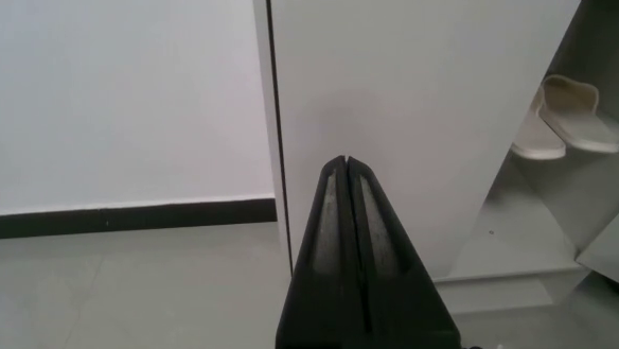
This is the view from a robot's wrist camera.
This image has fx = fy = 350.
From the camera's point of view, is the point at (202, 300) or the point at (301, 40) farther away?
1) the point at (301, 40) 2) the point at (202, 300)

2)

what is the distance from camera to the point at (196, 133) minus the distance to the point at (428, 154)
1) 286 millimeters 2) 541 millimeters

1)

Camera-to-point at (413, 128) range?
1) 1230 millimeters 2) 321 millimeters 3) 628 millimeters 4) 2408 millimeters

2)

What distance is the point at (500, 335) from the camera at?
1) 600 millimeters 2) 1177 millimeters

1)

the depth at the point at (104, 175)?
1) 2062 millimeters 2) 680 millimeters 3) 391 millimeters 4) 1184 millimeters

2)

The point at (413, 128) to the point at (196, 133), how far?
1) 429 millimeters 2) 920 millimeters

1)

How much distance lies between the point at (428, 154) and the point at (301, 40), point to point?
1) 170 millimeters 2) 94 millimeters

1)

